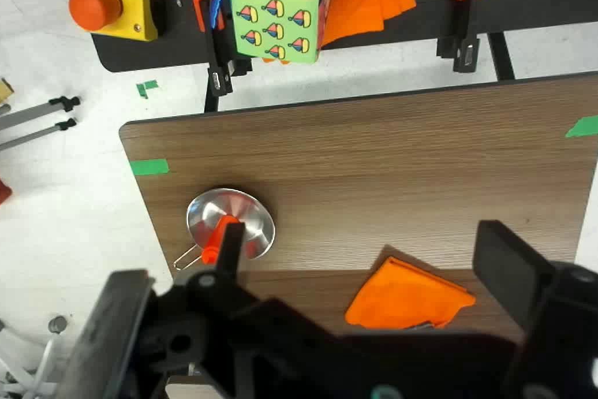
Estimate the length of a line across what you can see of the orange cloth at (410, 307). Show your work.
True span ≈ 15.1 cm
Opposite edges: (362, 286), (447, 323)
Apparent span = √((447 - 362)² + (323 - 286)²) = 93 px
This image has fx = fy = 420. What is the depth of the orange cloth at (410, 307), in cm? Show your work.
Distance from the camera = focal length · true span / apparent span = 420 · 15.1 / 93 = 68.2 cm
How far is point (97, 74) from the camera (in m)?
1.31
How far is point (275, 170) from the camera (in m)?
0.61
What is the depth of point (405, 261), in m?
0.66
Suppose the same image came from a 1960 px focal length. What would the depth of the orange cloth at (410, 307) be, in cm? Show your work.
Distance from the camera = focal length · true span / apparent span = 1960 · 15.1 / 93 = 318.2 cm
